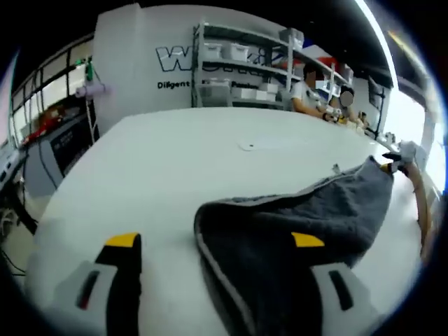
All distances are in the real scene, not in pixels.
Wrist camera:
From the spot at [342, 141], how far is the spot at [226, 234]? 71.4 cm
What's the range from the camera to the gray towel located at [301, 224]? 13.5 cm
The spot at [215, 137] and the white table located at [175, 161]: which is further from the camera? the spot at [215, 137]
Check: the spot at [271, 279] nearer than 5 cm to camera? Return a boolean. false
